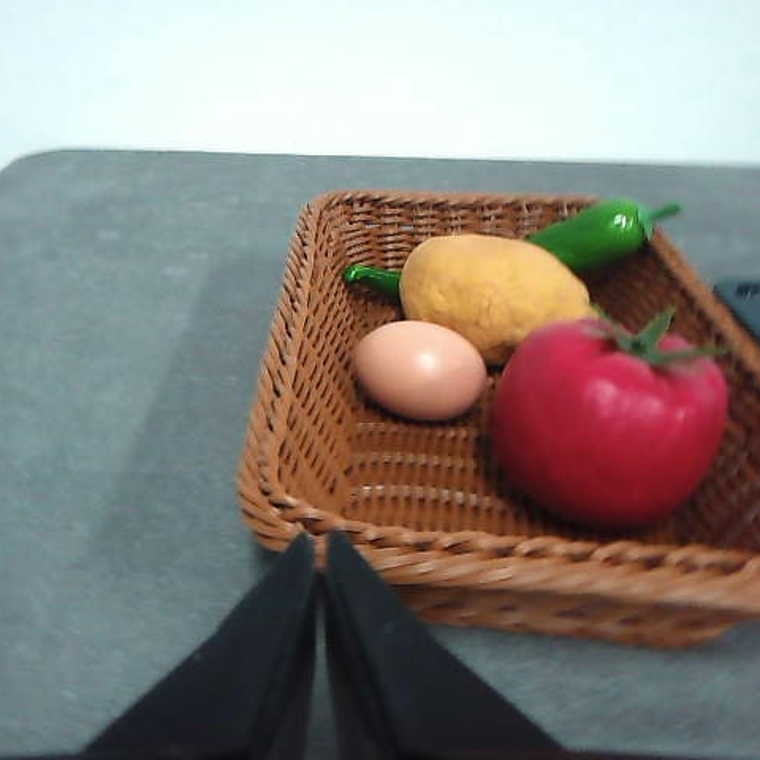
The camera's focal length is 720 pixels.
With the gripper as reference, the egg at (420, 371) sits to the right.
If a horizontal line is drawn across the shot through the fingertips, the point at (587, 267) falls above it.
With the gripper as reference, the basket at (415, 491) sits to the right.
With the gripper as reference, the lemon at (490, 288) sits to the right.
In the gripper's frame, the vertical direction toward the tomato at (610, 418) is down.
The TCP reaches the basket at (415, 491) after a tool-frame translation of 3.8 cm right, 7.4 cm down and 15.3 cm forward.
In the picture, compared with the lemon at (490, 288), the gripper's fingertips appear lower.
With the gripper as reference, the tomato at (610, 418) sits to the right.
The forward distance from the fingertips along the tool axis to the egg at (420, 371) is 18.5 cm.
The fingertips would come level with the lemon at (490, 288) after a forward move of 22.5 cm.
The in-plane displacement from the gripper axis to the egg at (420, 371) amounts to 4.2 cm right and 3.3 cm down.
